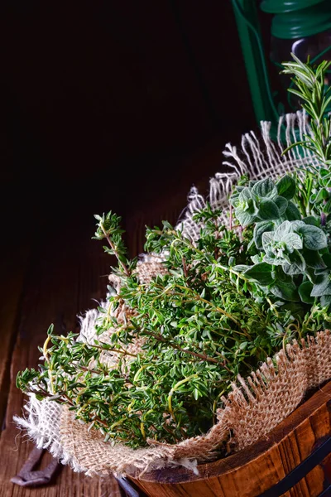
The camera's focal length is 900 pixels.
Pixel 210,291 and the green leaf at 261,273 sit about 8.2 cm from each other.
Measured from the camera, the green stem at 175,389 is 61.9 cm away.
The Euclidean distance from the green stem at 175,389 to pixel 236,316 measures 7.8 cm.
From pixel 200,313 to pixel 265,328 it is 5.1 cm.
The camera sees the green leaf at 261,273 at a depth of 64.0 cm.
